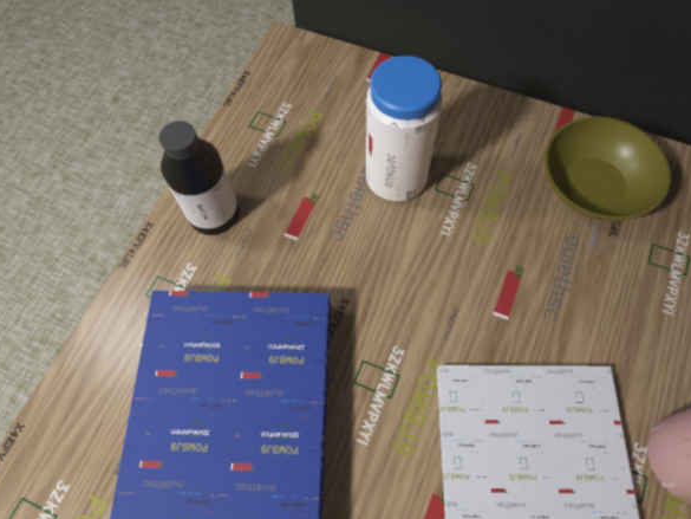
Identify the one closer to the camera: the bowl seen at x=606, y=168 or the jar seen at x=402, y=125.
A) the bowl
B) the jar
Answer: B
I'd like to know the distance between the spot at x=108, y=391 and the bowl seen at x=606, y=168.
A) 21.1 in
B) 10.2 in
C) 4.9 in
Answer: A
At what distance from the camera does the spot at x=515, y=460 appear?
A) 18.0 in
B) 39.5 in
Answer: A
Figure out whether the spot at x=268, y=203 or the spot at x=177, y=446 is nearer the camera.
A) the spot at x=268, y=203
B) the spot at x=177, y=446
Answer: B
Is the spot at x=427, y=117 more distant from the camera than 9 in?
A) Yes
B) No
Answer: A
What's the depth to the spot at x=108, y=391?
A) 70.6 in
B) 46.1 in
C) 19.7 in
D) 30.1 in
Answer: C
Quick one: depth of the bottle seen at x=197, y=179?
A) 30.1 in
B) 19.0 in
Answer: B
